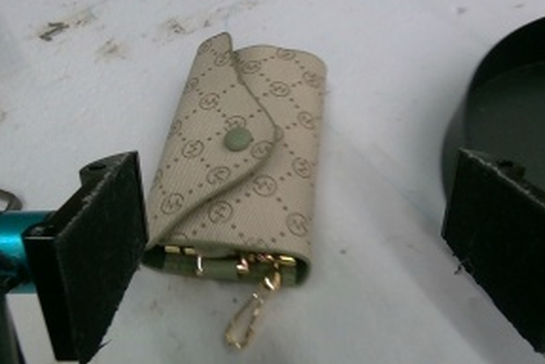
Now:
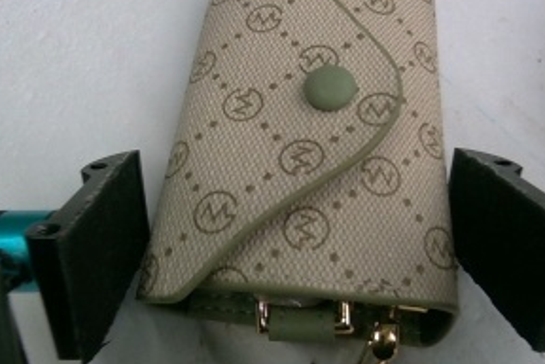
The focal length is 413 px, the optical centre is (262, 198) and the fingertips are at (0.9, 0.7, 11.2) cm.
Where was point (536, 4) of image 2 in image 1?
[401, 83]
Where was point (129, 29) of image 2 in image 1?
[138, 105]
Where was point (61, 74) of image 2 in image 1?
[94, 134]
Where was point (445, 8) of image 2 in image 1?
[341, 87]
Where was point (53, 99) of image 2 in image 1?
[89, 149]
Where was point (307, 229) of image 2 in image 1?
[220, 213]
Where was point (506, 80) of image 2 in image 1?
[374, 132]
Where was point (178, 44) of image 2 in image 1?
[167, 114]
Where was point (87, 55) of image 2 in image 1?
[111, 122]
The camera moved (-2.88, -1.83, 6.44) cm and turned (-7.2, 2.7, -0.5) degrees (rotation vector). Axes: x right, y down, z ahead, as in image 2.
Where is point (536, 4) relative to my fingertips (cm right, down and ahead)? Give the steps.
Same point in image 1: (401, 83)
Lens distortion: small
Without the rotation = (401, 83) rotated by (7.2, -2.7, 0.5) degrees = (386, 28)
Disparity in x = 386 − 536 = -150 px
Pixels from centre = 386 − 262 = 124 px
Depth = (focal length × move right − pixels from centre × move ahead) ÷ disparity = (413 × (-2.88) − 124 × 6.44) ÷ (-150) = (-1189.44 − 798.56) ÷ (-150) = -1988 ÷ (-150) = 13.3 cm
Right of the camera = (x − centre x) × depth ÷ focal length = (536 − 262) × 13.3 ÷ 413 = 8.8 cm
Down from the camera = (y − centre y) × depth ÷ focal length = (4 − 198) × 13.3 ÷ 413 = -6.2 cm
Offset = (right, down, depth) − fingertips = (8.8, -6.2, 13.3) − (0.9, 0.7, 11.2) = (7.9, -6.9, 2.1) cm
Between the fingers? no
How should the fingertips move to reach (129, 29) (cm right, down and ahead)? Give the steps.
Same point in image 1: (138, 105)
Lens distortion: small
Without the rotation = (138, 105) rotated by (7.2, -2.7, 0.5) degrees = (112, 45)
Disparity in x = 112 − 129 = -17 px
Pixels from centre = 112 − 262 = -150 px
Depth = (focal length × move right − pixels from centre × move ahead) ÷ disparity = (413 × (-2.88) − (-150) × 6.44) ÷ (-17) = (-1189.44 − (-966)) ÷ (-17) = -223.44 ÷ (-17) = 13.1 cm
Right of the camera = (x − centre x) × depth ÷ focal length = (129 − 262) × 13.1 ÷ 413 = -4.2 cm
Down from the camera = (y − centre y) × depth ÷ focal length = (29 − 198) × 13.1 ÷ 413 = -5.4 cm
Offset = (right, down, depth) − fingertips = (-4.2, -5.4, 13.1) − (0.9, 0.7, 11.2) = (-5.1, -6.1, 1.9) cm
Between the fingers? no
